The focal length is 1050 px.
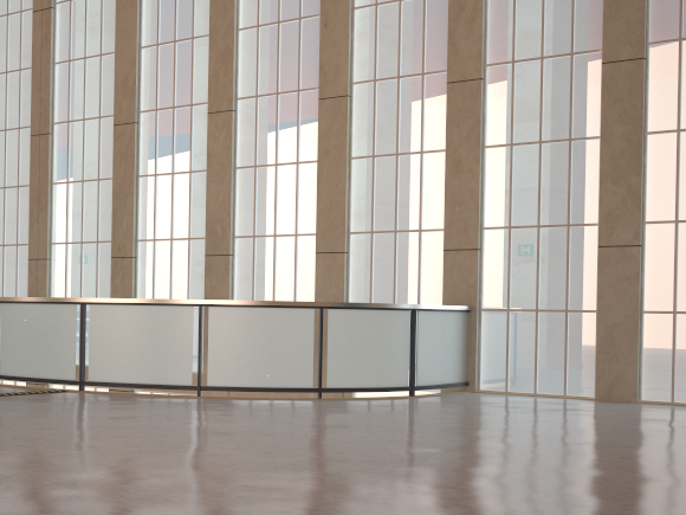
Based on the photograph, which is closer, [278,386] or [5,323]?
[278,386]

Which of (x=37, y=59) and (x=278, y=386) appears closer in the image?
(x=278, y=386)

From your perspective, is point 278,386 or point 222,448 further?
point 278,386

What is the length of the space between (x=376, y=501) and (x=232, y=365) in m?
10.3

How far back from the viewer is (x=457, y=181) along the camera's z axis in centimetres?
2207

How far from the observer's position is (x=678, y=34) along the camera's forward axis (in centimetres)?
1994

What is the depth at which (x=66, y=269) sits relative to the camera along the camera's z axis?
28624 mm

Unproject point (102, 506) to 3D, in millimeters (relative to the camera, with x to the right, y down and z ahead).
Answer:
(-1892, 1952, 8054)

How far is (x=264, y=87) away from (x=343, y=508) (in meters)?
18.1

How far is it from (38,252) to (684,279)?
57.9ft

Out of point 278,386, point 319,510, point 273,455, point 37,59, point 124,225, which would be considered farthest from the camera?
point 37,59

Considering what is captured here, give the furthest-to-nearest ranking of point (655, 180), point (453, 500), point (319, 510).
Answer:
point (655, 180) > point (453, 500) > point (319, 510)

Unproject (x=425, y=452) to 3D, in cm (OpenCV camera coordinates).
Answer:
(93, 221, 1178)

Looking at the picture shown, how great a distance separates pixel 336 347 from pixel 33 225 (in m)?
13.7

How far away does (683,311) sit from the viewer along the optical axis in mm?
19519

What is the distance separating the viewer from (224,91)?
25.7 metres

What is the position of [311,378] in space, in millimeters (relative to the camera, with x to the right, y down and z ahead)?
(-568, 2183, 18818)

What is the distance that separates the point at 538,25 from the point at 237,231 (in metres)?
8.57

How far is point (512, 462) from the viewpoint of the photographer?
11.2m

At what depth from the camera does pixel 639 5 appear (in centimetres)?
2022

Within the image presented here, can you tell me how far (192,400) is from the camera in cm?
1800

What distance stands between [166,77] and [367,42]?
6.04 m

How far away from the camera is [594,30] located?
2081 cm
